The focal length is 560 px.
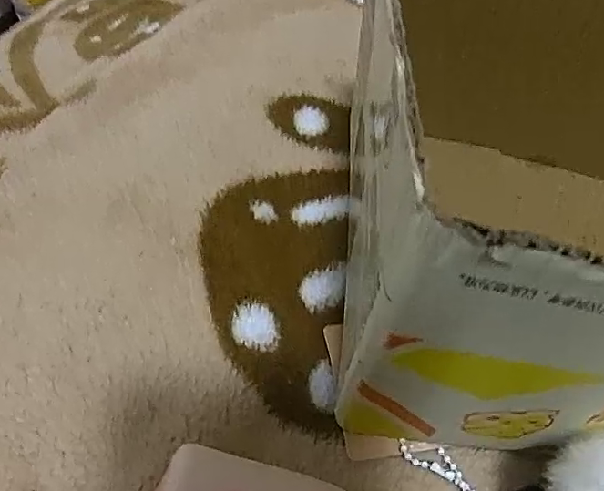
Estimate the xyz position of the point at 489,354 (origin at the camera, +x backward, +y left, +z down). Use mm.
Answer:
(-117, -42, 22)

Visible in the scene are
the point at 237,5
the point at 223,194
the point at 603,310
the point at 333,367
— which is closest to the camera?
the point at 603,310

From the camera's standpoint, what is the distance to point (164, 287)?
0.205 metres

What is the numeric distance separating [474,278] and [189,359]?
12.2 cm

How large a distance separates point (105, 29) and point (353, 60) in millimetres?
177

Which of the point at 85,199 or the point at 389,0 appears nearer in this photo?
the point at 389,0

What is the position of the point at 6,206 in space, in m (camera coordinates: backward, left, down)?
(-0.227, 0.129, -0.022)

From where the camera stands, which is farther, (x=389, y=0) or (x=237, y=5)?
(x=237, y=5)

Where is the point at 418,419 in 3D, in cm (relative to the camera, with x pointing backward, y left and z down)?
(-15.4, -3.5, 4.8)

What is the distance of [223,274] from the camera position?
209 millimetres

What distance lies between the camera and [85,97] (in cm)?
27.4

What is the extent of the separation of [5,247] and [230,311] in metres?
0.101

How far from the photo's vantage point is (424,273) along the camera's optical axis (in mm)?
96

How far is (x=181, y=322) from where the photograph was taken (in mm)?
197

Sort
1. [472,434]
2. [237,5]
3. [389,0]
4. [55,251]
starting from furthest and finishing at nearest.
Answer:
[237,5], [55,251], [472,434], [389,0]

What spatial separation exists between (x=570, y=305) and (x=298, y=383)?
0.111 metres

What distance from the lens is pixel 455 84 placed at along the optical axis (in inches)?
8.97

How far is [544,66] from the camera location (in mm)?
213

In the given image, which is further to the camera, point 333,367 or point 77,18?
point 77,18

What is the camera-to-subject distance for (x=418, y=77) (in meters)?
0.228

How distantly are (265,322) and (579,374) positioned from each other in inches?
4.42

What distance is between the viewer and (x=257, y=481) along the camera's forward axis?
126mm

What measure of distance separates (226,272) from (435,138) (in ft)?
0.388
